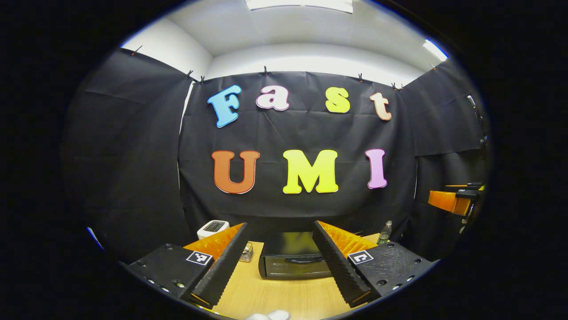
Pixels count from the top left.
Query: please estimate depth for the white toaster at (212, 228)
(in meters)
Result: It's 0.544 m away.
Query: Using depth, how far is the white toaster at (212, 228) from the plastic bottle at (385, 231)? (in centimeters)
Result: It's about 79.8 cm.
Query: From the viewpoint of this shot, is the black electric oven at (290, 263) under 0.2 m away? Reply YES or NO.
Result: NO
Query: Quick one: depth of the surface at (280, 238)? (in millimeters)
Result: I'd say 480 mm.
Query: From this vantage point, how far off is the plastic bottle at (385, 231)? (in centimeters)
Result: Approximately 43.8 cm.
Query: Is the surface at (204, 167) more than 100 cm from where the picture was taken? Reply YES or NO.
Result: NO
